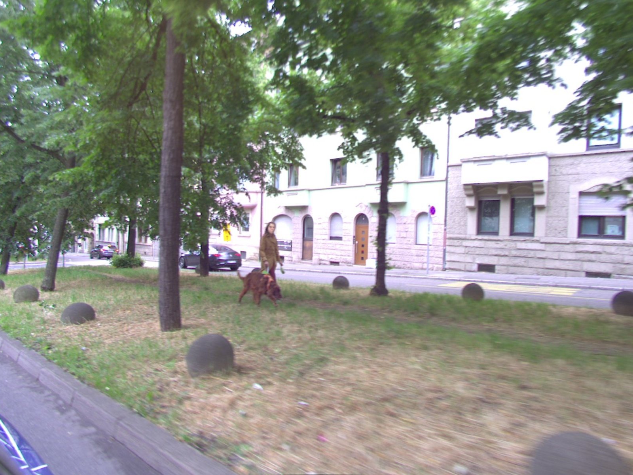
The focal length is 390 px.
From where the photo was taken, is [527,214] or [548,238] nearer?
[548,238]

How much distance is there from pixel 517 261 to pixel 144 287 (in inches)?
563

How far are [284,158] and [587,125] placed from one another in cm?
758

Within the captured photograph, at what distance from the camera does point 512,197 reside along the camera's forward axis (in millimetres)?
16703

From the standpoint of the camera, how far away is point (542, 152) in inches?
592

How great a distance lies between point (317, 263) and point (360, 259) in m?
3.15

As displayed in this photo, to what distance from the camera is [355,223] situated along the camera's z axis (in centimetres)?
2258

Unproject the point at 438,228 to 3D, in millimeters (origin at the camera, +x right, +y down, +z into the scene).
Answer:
(5806, -417, 18747)

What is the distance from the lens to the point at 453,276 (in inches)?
648

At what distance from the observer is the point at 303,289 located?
33.5 ft

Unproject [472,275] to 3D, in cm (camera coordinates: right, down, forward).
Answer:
(650, 155, 1638)

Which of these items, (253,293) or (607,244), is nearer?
(253,293)

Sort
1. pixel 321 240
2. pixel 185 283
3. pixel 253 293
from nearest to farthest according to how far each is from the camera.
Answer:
pixel 253 293 → pixel 185 283 → pixel 321 240

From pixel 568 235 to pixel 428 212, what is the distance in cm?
595

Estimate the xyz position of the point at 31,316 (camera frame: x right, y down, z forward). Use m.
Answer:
(-4.88, 1.32, 6.83)

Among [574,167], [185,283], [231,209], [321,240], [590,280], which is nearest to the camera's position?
[231,209]

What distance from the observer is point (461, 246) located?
58.9 feet

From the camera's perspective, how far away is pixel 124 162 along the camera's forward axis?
23.8 feet

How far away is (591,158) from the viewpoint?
14.7 m

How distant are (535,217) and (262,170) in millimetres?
11358

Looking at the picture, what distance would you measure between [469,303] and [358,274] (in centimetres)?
1154

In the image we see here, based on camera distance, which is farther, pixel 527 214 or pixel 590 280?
pixel 527 214

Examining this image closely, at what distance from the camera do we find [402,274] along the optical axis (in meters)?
17.6
